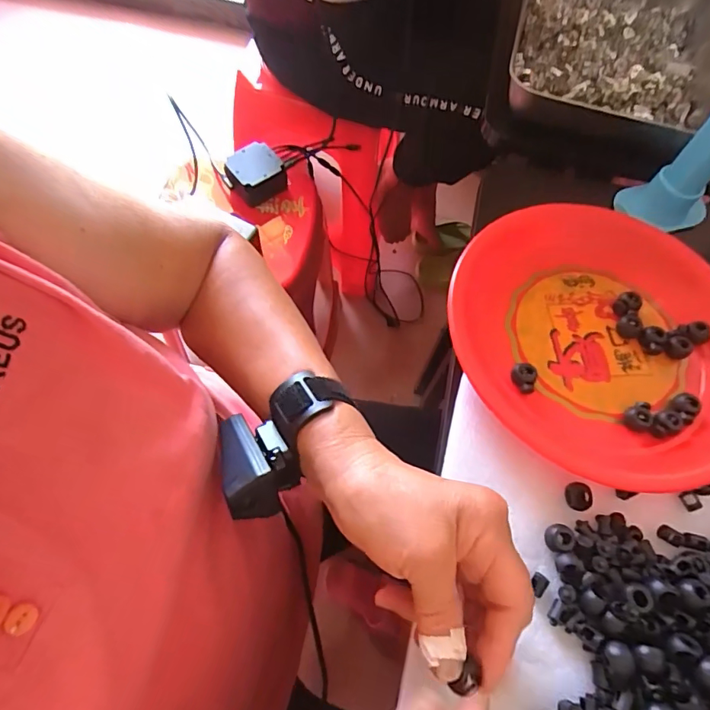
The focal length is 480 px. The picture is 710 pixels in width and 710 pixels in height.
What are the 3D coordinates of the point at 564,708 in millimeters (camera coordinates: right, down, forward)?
(116, 196, 269)

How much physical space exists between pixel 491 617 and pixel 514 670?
0.068m

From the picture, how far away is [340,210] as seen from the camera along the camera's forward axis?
3.178 feet

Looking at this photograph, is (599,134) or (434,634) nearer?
(434,634)

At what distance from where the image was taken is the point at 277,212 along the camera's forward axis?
80.6 centimetres

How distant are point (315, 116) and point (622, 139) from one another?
0.520 meters

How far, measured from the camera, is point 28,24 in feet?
4.971

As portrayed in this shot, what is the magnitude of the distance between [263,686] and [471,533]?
26.5 cm

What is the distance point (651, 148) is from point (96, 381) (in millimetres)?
474

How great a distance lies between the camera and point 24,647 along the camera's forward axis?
0.658 feet

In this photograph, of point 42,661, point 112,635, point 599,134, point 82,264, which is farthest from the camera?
point 599,134

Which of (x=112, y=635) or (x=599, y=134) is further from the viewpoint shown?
(x=599, y=134)

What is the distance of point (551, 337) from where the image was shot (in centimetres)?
36.8

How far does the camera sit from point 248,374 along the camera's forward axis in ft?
1.082

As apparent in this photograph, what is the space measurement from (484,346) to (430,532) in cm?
15.9

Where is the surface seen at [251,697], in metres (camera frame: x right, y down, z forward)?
(-0.078, 0.257, 0.364)

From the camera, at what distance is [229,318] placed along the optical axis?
1.113ft

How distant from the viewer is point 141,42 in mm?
1548

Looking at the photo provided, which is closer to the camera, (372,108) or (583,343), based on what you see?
(583,343)

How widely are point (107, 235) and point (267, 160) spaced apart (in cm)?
54.8

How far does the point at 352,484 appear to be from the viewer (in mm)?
253

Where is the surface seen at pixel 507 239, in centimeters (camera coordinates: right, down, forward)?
(12.2, -9.2, 38.6)

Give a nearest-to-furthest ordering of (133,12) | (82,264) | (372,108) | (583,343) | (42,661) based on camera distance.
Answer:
(42,661)
(82,264)
(583,343)
(372,108)
(133,12)
